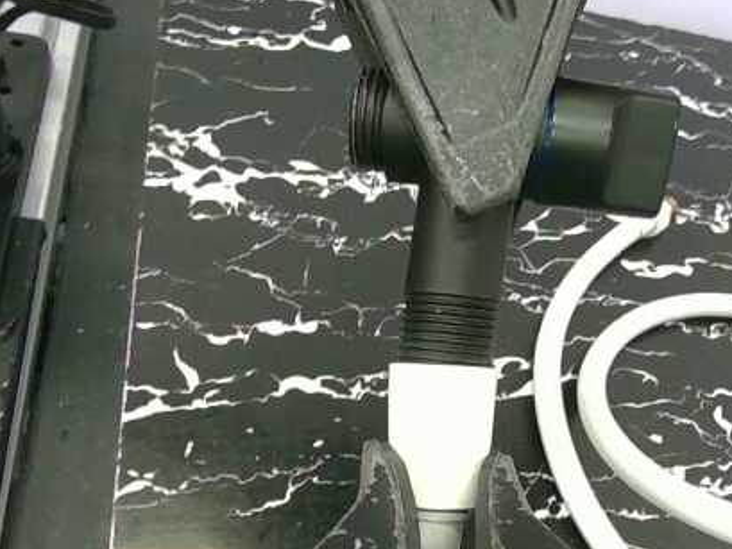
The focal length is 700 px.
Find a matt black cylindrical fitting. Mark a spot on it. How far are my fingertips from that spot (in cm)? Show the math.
Where the fingertips would meet: pixel (455, 463), depth ≈ 14.9 cm
Matt black cylindrical fitting: pixel (459, 256), depth ≈ 13.4 cm
Ahead = object depth - fingertip depth = 13.4 - 14.9 = -1.5 cm
Right of the fingertips ≈ 0.1 cm
Down from the fingertips ≈ -4.1 cm
Distance = √(ahead² + right² + down²) = √((-1.5)² + 0.1² + (-4.1)²) = 4.4 cm
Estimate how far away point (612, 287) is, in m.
0.422
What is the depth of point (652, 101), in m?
0.133
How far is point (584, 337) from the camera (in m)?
0.393
